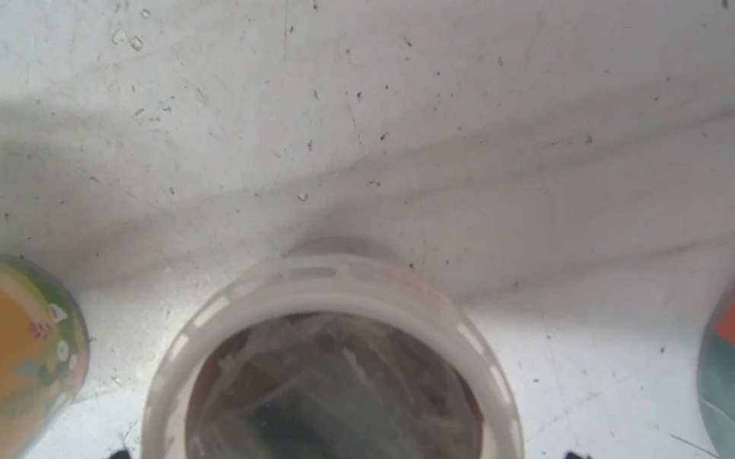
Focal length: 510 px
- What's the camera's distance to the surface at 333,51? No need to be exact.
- 13 cm.
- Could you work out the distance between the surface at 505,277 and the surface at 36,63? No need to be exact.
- 14 cm.
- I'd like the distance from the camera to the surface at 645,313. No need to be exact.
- 15 cm.
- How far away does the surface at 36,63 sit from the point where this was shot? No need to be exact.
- 13 cm.
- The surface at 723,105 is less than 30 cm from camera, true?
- Yes.
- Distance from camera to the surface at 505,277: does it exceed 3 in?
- Yes.
